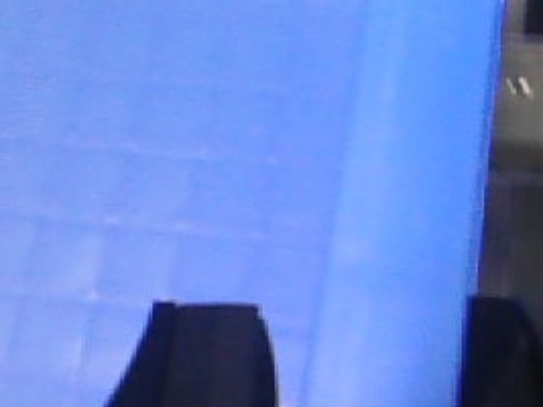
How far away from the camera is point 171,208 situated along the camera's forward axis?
0.932ft

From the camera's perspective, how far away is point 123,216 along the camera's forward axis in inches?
11.28

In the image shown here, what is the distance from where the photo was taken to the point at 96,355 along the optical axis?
10.88 inches

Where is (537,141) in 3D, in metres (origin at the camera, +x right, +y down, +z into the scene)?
(0.104, -0.024, 0.387)

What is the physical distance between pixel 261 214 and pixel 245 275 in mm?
18

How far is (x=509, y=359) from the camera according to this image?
10.4 centimetres

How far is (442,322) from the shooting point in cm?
10.8

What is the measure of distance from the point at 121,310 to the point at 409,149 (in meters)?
0.168

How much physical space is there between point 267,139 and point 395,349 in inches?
7.25

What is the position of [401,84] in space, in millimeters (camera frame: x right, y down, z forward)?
(17, -15, 130)

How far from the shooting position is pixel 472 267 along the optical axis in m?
0.115

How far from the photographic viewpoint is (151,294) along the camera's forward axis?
0.277 meters

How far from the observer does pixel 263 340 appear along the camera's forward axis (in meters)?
0.105

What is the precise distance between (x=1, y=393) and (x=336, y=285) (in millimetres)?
185

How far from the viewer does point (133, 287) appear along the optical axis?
280mm

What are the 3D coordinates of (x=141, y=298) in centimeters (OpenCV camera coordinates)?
(-3.5, 2.5, 27.8)

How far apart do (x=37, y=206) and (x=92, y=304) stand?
1.33 inches
